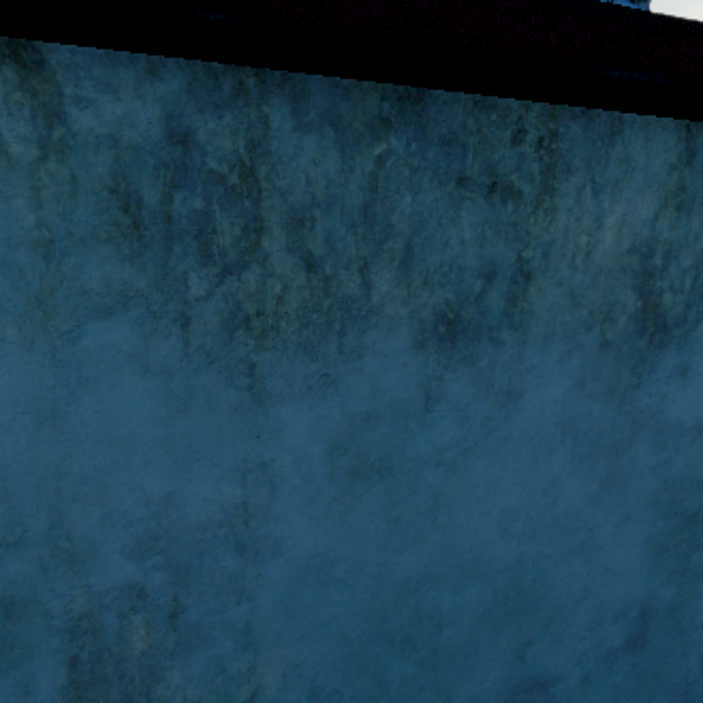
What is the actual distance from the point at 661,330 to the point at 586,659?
1.38m

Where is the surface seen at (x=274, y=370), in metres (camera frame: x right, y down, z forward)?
(-0.20, 0.05, 1.96)

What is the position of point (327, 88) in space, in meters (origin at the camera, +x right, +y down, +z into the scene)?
(-0.05, -0.66, 1.70)

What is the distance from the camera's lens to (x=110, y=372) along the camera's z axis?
74.1 inches

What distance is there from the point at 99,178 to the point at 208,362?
1.73 ft

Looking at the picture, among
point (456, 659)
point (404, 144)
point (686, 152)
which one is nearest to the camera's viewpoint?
point (404, 144)

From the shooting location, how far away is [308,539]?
2193mm

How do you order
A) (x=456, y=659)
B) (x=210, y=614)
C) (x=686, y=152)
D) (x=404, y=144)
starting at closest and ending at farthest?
(x=404, y=144)
(x=686, y=152)
(x=210, y=614)
(x=456, y=659)

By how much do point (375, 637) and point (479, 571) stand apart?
0.41m

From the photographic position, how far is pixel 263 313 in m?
1.89

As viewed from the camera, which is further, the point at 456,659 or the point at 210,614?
the point at 456,659

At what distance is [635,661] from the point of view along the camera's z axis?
2.73 metres

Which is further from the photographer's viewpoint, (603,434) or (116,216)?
(603,434)

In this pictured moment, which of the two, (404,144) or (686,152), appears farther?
(686,152)

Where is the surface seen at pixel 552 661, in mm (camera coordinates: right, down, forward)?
(782, 1191, 2625)

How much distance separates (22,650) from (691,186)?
2.38 metres

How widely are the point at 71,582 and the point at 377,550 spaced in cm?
86

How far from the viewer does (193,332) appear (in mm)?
1879

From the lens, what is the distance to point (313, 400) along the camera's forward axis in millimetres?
2017

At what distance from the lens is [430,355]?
203 cm

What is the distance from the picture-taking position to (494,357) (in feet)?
6.80

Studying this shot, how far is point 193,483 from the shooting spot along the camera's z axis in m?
2.05

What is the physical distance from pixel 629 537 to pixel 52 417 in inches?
76.5
